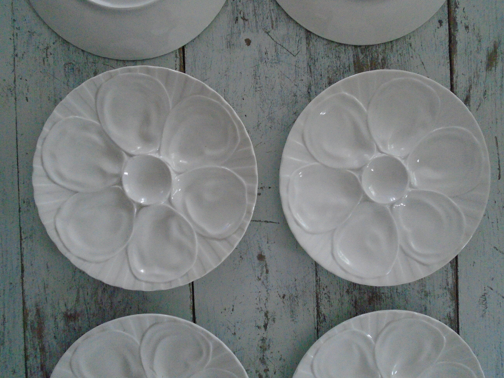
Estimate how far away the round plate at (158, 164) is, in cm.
42.6
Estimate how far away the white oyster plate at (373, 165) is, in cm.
44.1
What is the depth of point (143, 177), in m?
0.413
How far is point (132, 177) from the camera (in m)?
0.413
